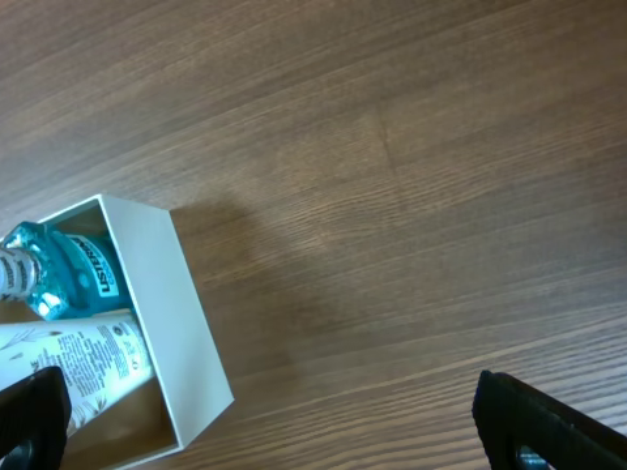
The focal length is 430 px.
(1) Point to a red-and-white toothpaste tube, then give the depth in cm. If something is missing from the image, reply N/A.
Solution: N/A
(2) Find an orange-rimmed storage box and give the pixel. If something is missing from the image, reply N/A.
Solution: N/A
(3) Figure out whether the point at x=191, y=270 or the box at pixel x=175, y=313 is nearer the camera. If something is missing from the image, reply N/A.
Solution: The box at pixel x=175, y=313.
